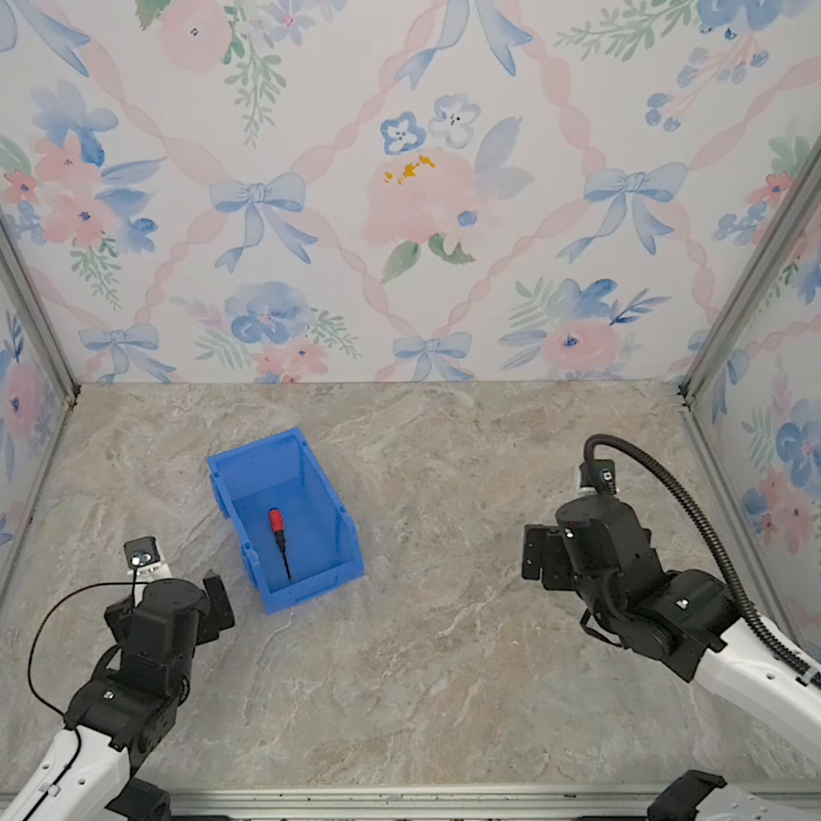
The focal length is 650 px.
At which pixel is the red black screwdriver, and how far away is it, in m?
(277, 521), 1.023 m
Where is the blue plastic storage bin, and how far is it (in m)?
(281, 470), 1.051 m
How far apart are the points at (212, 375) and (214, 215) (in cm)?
32.8
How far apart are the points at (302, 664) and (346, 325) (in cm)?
58.6
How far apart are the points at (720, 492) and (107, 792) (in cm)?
102.6
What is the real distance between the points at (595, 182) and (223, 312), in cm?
62.3
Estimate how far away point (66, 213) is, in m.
0.990
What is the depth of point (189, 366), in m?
1.231
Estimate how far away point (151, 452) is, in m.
1.132
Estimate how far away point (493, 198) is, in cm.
97.5
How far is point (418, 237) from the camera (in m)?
1.027
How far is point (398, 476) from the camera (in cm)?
110.3
